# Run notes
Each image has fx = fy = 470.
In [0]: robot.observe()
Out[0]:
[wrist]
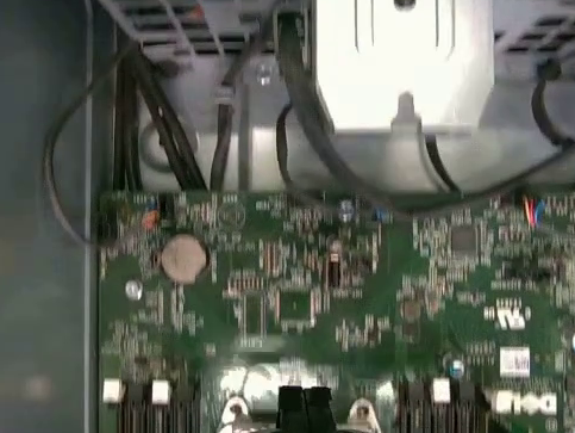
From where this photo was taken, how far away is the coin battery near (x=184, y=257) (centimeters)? Approx. 20.5 cm
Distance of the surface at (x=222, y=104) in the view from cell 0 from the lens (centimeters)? Approx. 22.6 cm
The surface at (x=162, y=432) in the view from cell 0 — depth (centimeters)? Approx. 20.5 cm
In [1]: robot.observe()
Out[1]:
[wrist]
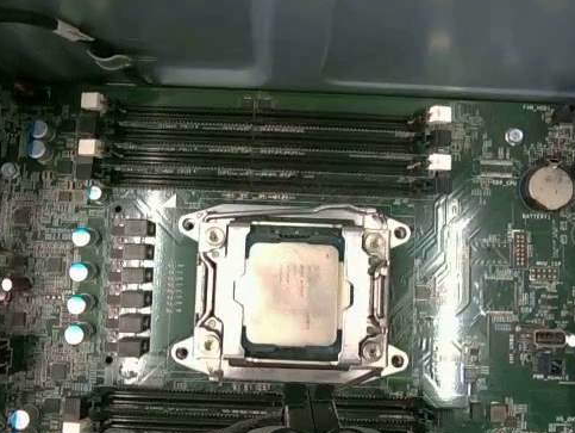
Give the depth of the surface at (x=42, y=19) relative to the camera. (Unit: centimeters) Approx. 16.3 cm
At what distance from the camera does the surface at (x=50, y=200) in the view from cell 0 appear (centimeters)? Approx. 17.3 cm
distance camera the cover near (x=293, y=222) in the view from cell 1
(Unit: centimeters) Approx. 20.6 cm
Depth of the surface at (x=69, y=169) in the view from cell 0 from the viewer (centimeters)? Approx. 18.8 cm
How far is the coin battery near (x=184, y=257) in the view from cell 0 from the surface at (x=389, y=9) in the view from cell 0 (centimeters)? Approx. 12.8 cm
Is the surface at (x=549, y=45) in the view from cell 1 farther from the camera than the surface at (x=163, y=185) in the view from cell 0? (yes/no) No
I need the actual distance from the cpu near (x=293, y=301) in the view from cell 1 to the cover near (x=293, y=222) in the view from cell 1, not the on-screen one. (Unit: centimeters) Approx. 3.4 cm
